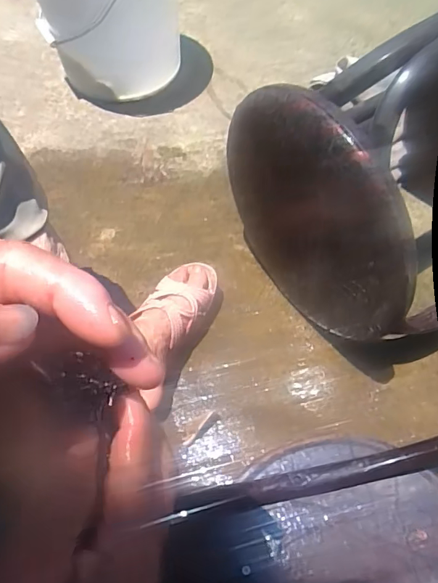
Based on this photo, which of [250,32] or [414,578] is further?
[250,32]

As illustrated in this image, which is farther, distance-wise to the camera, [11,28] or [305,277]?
[11,28]

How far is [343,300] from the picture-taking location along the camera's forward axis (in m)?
0.518

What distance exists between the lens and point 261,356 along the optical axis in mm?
631

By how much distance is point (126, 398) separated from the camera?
19.6cm

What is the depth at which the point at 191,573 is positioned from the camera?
0.476 metres

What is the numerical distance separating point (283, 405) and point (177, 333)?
16.4cm

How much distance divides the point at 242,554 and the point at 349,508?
0.412 feet

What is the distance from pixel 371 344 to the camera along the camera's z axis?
628 millimetres

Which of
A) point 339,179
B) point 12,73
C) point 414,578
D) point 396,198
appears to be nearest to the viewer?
point 396,198

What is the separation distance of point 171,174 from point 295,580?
2.027 ft

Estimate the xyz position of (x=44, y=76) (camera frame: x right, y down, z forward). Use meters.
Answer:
(-0.353, -0.434, 0.943)

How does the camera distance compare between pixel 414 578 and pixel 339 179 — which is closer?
pixel 339 179

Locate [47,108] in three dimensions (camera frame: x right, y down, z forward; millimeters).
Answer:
(-330, -354, 901)

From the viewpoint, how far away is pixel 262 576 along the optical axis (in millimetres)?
481

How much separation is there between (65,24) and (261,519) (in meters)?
0.802

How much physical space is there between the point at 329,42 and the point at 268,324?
665 mm

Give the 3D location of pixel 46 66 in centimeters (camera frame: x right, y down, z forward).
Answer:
(-35.5, -46.2, 96.1)

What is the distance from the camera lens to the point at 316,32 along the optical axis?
95.7 centimetres

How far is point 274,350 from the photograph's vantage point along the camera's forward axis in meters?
0.635

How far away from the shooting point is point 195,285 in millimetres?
624

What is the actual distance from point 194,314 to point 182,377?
8.6 centimetres

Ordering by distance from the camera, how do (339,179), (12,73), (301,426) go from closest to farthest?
(339,179) → (301,426) → (12,73)
